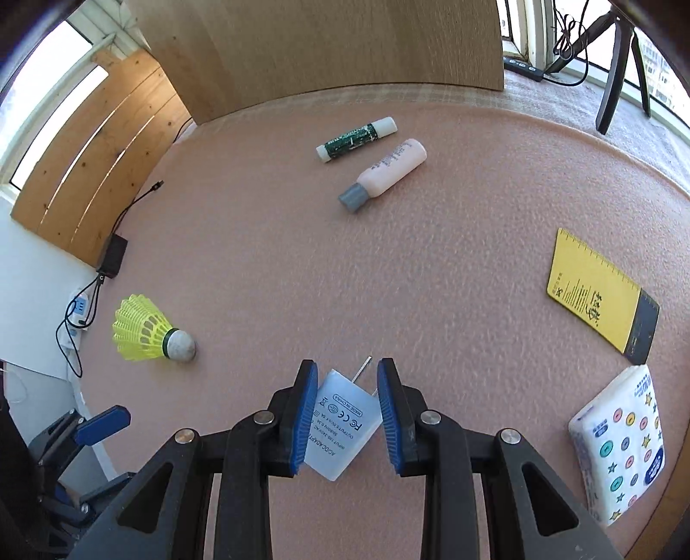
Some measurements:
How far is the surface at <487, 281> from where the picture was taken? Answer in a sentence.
I'd say 13 cm.
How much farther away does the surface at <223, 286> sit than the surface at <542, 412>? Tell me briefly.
About 10 cm.
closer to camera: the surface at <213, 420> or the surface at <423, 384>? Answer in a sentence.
The surface at <423, 384> is in front.
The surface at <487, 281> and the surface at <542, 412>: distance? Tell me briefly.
Roughly 8 cm in a straight line.
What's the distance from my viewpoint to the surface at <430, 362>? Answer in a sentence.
I'd say 13 cm.
